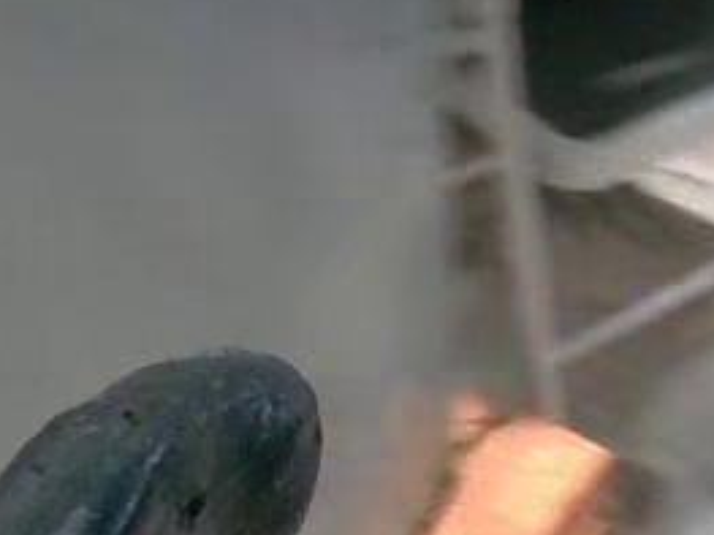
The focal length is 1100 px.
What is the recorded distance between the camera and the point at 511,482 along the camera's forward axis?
2.519 feet

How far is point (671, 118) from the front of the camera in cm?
79.6

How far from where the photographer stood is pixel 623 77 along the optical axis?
0.808 metres

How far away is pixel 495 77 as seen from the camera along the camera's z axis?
75.8 centimetres

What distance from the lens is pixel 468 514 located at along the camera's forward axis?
748 mm
